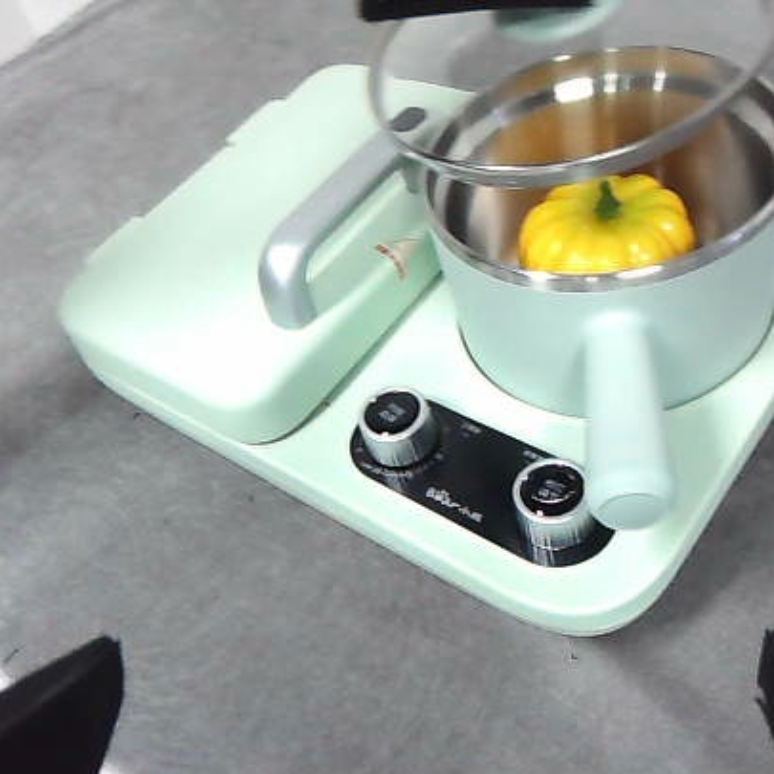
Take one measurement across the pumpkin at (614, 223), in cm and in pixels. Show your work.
True span ~ 7.7 cm
Opposite edges: (518, 235), (687, 214)
Apparent span = sqrt((687 - 518)**2 + (235 - 214)**2) = 170 px
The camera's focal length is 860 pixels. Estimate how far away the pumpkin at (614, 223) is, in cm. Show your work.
Distance from the camera = focal length * true span / apparent span = 860 * 7.7 / 170 = 39.0 cm
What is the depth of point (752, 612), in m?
0.382
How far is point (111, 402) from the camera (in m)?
0.540
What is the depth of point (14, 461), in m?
0.524
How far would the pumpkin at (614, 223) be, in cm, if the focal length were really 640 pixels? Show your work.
Distance from the camera = focal length * true span / apparent span = 640 * 7.7 / 170 = 29.0 cm
